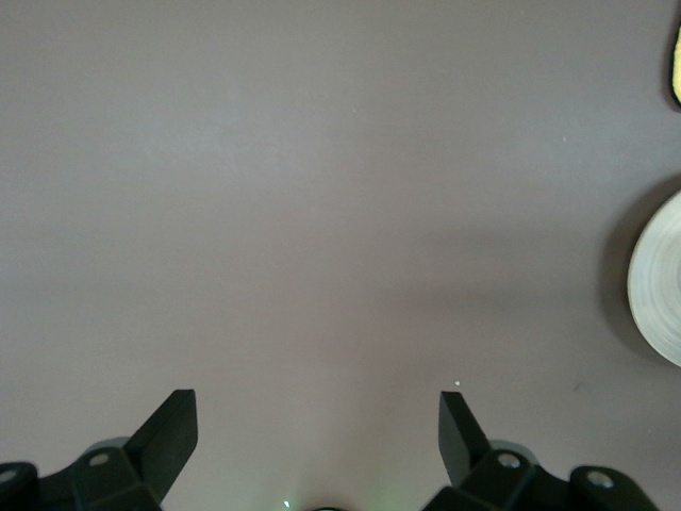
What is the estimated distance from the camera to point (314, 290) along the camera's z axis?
63.0 centimetres

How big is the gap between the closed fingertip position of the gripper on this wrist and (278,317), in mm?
486

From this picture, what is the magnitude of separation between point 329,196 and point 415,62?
219 mm

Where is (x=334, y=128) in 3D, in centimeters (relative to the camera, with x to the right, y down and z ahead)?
(-1.3, -18.7, 58.5)

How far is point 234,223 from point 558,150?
477 millimetres

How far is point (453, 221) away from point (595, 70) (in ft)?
0.906

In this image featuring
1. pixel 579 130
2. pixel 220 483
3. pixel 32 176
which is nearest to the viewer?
pixel 579 130

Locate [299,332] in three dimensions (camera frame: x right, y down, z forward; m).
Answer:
(-0.069, 0.113, 0.643)

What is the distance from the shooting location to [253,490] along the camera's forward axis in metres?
0.699

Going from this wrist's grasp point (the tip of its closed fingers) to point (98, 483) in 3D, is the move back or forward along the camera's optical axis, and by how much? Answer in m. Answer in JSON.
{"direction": "back", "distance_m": 0.069}

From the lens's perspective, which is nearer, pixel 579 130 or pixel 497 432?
pixel 579 130

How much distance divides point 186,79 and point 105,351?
0.445m

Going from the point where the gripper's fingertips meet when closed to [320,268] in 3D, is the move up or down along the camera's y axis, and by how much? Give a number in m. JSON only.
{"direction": "up", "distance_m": 0.049}

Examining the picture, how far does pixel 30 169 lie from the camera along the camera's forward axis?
61.7cm

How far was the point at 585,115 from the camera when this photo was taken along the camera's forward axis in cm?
56.8

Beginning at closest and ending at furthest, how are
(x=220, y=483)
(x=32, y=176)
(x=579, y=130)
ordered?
(x=579, y=130), (x=32, y=176), (x=220, y=483)

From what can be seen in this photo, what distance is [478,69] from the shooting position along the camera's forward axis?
1.847 feet

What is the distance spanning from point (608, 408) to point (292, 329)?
0.512 metres

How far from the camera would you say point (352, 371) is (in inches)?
25.62

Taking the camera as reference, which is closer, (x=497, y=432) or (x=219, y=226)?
(x=219, y=226)

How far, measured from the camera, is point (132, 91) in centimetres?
59.0

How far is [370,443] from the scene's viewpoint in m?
0.672

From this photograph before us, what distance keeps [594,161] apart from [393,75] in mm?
309

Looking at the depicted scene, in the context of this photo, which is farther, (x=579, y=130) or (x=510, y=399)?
(x=510, y=399)

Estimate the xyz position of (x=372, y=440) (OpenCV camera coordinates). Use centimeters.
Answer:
(4.7, 29.4, 67.1)

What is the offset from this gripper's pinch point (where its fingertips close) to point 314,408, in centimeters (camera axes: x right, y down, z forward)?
(-3.7, 17.7, 50.1)

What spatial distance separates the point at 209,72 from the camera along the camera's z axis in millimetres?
580
